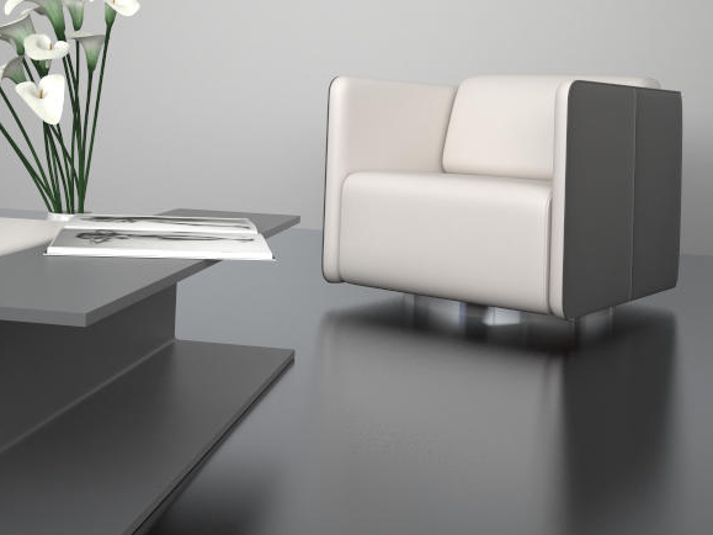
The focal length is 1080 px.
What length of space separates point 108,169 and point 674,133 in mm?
2897

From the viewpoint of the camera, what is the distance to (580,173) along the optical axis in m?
2.82

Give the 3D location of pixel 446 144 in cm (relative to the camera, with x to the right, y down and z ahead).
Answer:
(30, -40, 361)

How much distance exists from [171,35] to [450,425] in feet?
11.7

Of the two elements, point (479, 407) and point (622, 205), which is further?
point (622, 205)

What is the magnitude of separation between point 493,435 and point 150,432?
1.95ft

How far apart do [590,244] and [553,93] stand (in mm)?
722

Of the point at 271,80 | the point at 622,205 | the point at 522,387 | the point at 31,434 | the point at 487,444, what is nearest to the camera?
the point at 31,434

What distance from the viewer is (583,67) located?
15.8ft

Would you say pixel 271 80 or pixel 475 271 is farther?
pixel 271 80

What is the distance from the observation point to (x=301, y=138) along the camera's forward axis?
5091 millimetres

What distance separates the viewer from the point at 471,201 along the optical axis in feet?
9.61

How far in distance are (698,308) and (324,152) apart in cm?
212

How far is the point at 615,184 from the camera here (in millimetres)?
3017

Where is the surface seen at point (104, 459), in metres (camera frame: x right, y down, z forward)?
(-0.38, 0.28, 1.70)

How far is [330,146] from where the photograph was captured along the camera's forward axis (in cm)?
317

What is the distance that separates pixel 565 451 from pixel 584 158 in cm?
110

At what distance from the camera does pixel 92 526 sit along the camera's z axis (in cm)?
144

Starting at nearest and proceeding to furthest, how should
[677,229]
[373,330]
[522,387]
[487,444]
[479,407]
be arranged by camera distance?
[487,444]
[479,407]
[522,387]
[373,330]
[677,229]

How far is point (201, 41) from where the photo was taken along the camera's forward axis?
5116mm

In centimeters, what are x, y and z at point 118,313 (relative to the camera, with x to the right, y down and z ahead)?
(-47, 9, 216)

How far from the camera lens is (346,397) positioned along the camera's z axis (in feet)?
7.20

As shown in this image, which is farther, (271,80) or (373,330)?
(271,80)
